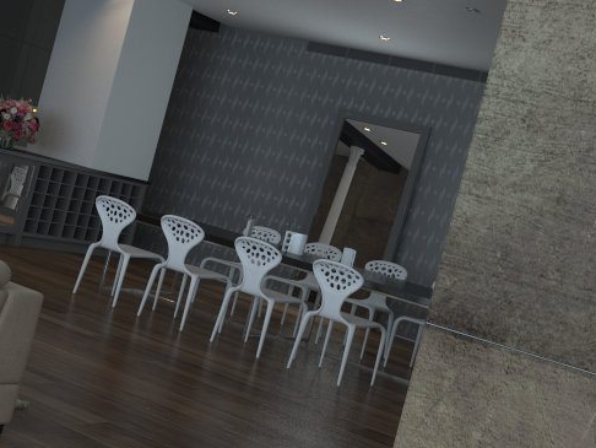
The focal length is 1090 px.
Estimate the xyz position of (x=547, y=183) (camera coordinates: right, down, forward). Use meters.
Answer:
(0.59, -0.10, 2.54)

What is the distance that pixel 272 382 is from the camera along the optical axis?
7.16m

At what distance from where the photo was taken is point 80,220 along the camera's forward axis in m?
12.2

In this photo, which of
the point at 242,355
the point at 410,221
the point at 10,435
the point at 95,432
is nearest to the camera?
the point at 10,435

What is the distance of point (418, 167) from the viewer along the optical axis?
38.5 ft

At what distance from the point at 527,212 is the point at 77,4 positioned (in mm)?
10417

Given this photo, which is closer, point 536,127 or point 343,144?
point 536,127

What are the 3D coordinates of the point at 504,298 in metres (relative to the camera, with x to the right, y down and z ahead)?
(0.49, 0.18, 2.57)

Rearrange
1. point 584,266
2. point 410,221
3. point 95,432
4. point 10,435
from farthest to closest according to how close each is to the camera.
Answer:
point 410,221, point 95,432, point 10,435, point 584,266

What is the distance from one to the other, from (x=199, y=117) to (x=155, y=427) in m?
8.60

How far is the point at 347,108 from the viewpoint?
40.6 ft

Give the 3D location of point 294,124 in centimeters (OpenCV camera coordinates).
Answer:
(-3, -116, 1274)

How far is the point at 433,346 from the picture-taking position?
2.66m

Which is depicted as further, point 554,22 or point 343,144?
point 343,144

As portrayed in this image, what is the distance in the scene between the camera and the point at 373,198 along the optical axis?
1196 centimetres

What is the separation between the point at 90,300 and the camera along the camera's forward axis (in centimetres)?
886

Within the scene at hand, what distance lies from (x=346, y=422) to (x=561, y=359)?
13.2ft

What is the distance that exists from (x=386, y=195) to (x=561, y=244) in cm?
938

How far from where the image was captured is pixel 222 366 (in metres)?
7.30

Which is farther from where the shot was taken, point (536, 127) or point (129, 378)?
point (129, 378)

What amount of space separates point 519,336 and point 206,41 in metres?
11.4

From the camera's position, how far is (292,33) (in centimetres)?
1258

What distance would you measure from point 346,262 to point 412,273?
294cm
